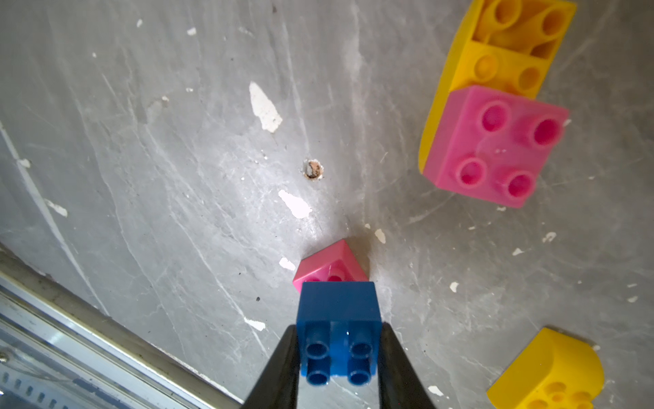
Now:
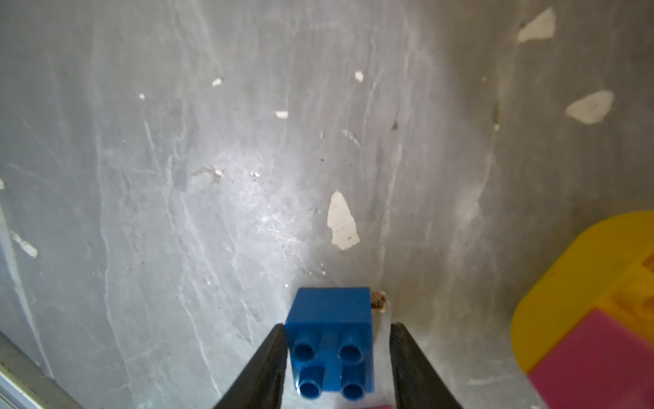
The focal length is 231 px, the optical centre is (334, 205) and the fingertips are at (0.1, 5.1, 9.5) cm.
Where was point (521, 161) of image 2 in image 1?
[380, 2]
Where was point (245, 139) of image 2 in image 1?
[173, 62]
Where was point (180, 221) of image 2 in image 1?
[152, 149]
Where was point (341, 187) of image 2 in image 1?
[253, 78]
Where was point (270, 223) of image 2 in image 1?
[213, 128]
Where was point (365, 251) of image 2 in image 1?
[289, 127]
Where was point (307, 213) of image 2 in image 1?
[236, 109]
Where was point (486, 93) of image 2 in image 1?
out of view
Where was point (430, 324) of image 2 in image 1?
[361, 177]
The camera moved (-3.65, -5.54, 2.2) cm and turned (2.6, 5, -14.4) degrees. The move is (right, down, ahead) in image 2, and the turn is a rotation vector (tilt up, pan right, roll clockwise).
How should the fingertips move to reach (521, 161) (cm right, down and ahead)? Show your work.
In image 1: (380, 2)
Lens distortion: small, but non-square pixels can throw off triangulation
Depth by eye ≈ 8.1 cm
Right of the camera = (x − centre x) × depth / focal length = (521 − 334) × 8.1 / 231 = 6.6 cm
Down from the camera = (y − centre y) × depth / focal length = (161 − 205) × 8.1 / 231 = -1.5 cm
From the fingertips = (right, down, depth) − fingertips = (6.6, -1.5, 8.1) − (0.1, 5.1, 9.5) = (6.5, -6.6, -1.4) cm
Between the fingers? no
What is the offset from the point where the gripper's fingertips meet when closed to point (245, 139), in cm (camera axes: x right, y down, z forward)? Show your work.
In image 1: (173, 62)
Lens distortion: small
With the camera's turn undone = (173, 62) rotated by (-2.6, -5, 14.4) degrees = (189, 30)
Parallax in y = 30 − 139 = -109 px
Pixels from centre = 30 − 205 = -175 px
Depth = (focal length × move down − pixels from centre × move ahead) / parallax = (231 × (-5.54) − (-175) × 2.2) / (-109) = (-1279.74 − (-385)) / (-109) = -894.74 / (-109) = 8.2 cm
Right of the camera ≈ -3.2 cm
Down from the camera ≈ -2.2 cm
From the fingertips = (right, down, depth) − fingertips = (-3.2, -2.2, 8.2) − (0.1, 5.1, 9.5) = (-3.3, -7.3, -1.3) cm
Between the fingers? no
